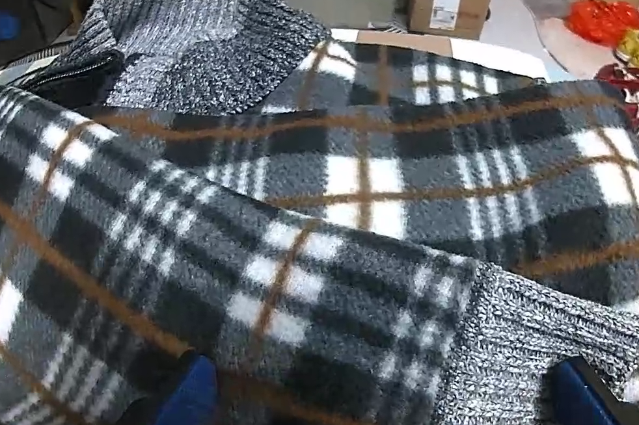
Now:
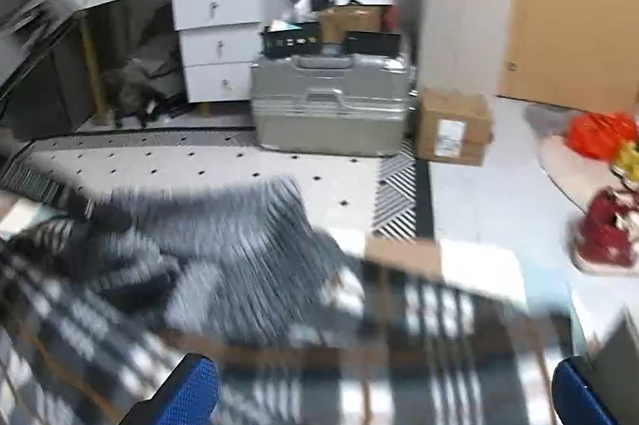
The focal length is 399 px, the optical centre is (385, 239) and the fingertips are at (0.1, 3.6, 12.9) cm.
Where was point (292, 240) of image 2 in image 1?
[265, 15]
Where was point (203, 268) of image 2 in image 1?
[157, 59]
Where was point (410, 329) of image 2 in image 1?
[419, 102]
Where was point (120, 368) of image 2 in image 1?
[28, 156]
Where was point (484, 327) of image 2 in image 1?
[518, 95]
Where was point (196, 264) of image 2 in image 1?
[150, 57]
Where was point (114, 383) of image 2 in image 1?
[19, 179]
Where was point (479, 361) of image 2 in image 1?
[518, 129]
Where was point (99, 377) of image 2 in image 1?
[3, 174]
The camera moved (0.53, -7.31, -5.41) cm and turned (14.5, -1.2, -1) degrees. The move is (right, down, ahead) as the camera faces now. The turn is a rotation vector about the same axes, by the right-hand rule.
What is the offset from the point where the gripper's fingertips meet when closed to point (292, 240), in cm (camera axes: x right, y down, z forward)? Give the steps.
In image 1: (265, 15)
Lens distortion: too large to triangulate
Depth by eye ~ 27.0 cm
Right of the camera = (x - centre x) * depth / focal length = (292 - 385) * 27.0 / 399 = -6.3 cm
Down from the camera = (y - centre y) * depth / focal length = (240 - 239) * 27.0 / 399 = 0.1 cm
Offset = (right, down, depth) - fingertips = (-6.3, 0.1, 27.0) - (0.1, 3.6, 12.9) = (-6.4, -3.5, 14.1) cm
Is that point where the fingertips would close? no
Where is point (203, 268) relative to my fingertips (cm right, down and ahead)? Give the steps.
In image 1: (157, 59)
Lens distortion: too large to triangulate
Depth by eye ~ 24.2 cm
Right of the camera ~ -12.0 cm
Down from the camera ~ 1.9 cm
Offset = (right, down, depth) - fingertips = (-12.0, 1.9, 24.2) - (0.1, 3.6, 12.9) = (-12.1, -1.7, 11.3) cm
Is that point where the fingertips would close? no
